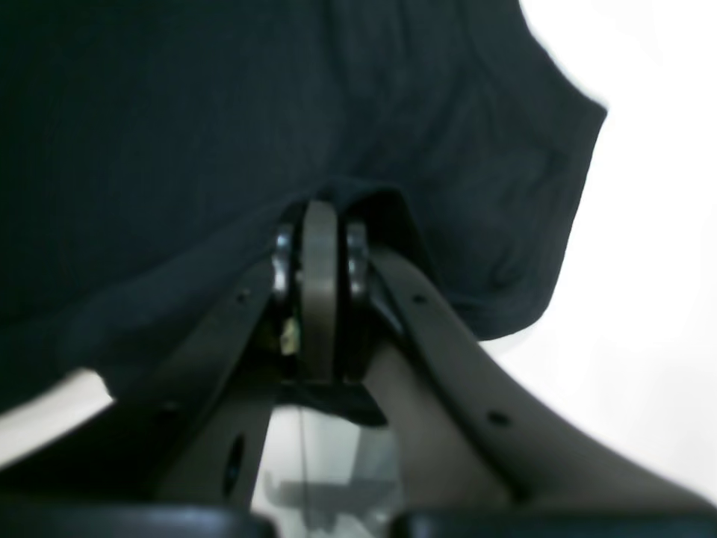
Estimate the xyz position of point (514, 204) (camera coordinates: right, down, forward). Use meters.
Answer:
(0.068, -0.028, 0.185)

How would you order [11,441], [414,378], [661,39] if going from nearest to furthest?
1. [414,378]
2. [661,39]
3. [11,441]

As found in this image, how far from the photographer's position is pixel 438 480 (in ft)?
0.216

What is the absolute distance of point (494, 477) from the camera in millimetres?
50

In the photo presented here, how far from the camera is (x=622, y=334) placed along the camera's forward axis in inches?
7.23

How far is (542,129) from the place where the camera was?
187 millimetres

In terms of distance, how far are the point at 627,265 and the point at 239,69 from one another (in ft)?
0.686

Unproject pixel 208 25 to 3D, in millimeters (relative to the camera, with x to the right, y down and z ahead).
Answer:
(-82, -133, 217)

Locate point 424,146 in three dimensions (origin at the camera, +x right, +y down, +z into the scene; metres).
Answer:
(0.031, -0.057, 0.195)

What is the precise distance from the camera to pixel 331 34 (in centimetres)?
20.5

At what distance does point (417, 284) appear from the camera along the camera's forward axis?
0.291 feet

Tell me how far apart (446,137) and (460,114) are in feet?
0.039

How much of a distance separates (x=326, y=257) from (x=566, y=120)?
147 millimetres

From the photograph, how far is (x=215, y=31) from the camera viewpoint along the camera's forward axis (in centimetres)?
21.7

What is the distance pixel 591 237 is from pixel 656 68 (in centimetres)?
7.5

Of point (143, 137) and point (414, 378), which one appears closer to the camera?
point (414, 378)

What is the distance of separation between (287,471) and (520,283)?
151 mm

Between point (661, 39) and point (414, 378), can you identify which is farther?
point (661, 39)

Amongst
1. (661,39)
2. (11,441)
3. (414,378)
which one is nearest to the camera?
(414,378)

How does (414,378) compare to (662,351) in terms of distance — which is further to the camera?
(662,351)

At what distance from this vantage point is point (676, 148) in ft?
0.587

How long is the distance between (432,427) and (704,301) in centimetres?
17.2

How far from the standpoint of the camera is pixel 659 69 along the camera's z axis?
0.180 m
